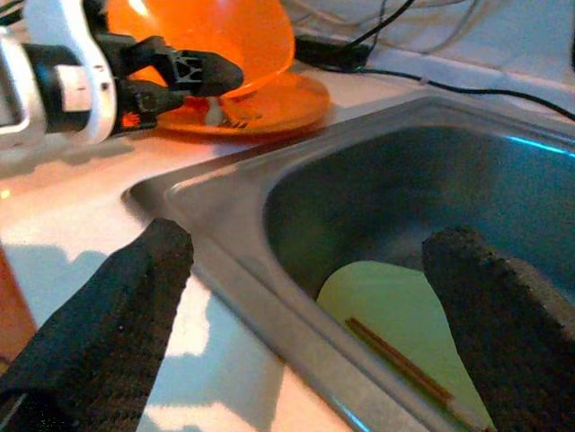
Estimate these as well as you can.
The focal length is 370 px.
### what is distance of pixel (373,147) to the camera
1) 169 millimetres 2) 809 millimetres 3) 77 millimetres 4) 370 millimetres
4

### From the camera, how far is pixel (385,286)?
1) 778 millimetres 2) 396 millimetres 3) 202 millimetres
2

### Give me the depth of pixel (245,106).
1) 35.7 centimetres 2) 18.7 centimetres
1

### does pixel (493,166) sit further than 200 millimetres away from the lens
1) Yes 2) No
1

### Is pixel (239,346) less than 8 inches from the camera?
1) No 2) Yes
2

